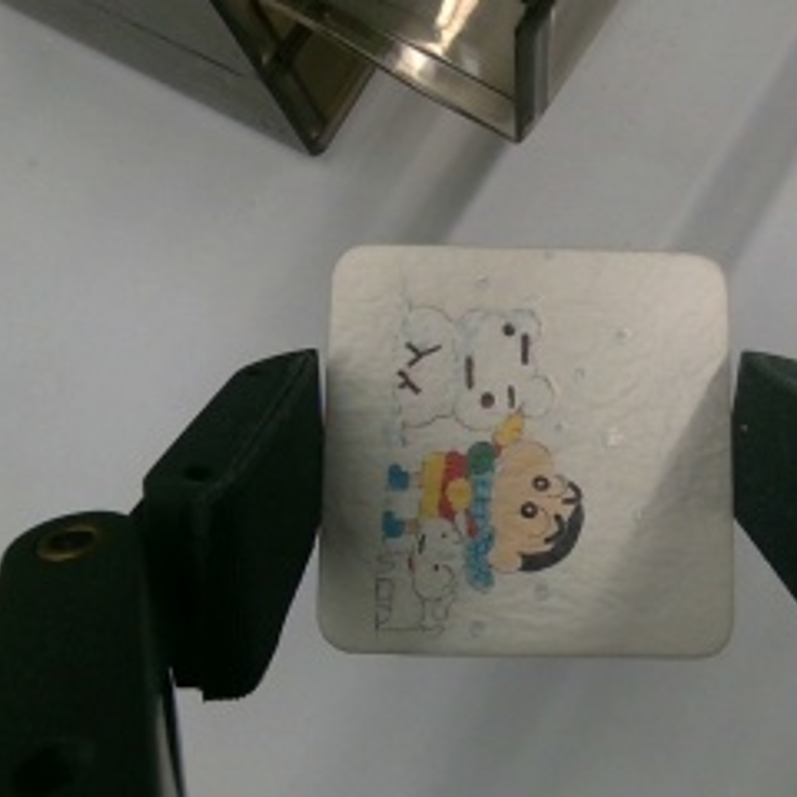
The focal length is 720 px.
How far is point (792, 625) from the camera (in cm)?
16.4
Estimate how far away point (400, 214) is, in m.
0.197
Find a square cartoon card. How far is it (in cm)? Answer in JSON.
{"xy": [526, 523], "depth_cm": 9.9}
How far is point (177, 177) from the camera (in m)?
0.207
